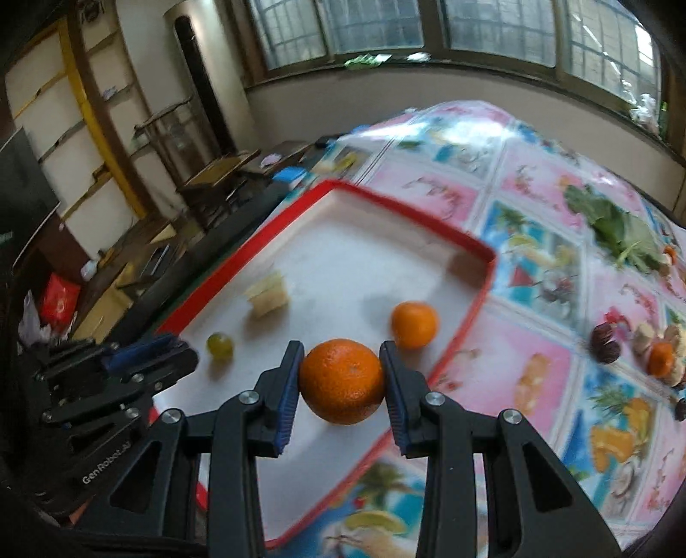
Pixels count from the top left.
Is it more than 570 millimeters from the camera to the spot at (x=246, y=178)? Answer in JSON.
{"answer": true}
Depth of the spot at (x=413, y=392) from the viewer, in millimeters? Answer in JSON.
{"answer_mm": 80}
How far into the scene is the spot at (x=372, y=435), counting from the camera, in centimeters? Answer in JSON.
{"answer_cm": 15.0}
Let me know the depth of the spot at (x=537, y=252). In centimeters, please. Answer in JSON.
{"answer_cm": 21.4}
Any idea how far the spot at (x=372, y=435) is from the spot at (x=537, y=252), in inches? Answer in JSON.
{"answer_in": 9.1}
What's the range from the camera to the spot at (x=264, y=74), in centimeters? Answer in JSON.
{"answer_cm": 139.5}
